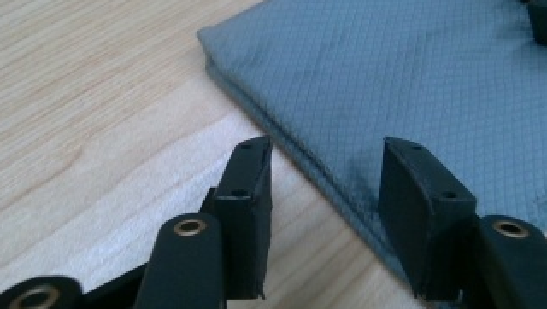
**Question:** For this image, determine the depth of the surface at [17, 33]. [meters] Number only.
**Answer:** 0.139

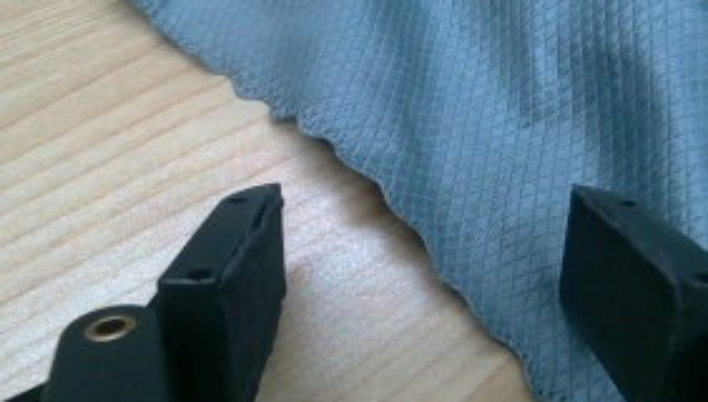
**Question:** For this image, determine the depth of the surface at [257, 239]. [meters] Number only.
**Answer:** 0.079

